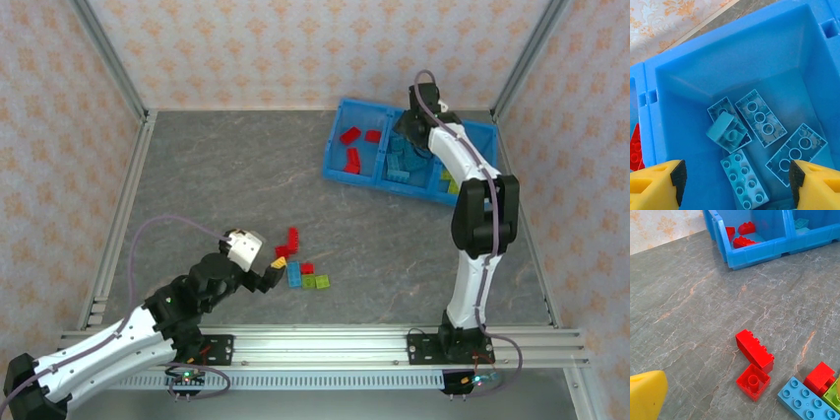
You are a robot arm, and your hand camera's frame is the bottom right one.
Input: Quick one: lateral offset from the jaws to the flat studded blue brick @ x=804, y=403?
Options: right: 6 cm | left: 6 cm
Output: right: 6 cm
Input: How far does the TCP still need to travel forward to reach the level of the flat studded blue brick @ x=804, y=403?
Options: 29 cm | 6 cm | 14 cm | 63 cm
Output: 6 cm
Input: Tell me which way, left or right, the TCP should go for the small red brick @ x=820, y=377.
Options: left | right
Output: right
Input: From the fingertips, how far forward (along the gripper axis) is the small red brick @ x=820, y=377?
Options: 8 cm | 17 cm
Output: 8 cm
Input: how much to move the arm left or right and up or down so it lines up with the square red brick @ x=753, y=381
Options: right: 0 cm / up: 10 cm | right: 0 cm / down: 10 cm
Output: right: 0 cm / down: 10 cm
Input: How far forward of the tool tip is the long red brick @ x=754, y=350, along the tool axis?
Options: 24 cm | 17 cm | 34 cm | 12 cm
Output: 12 cm
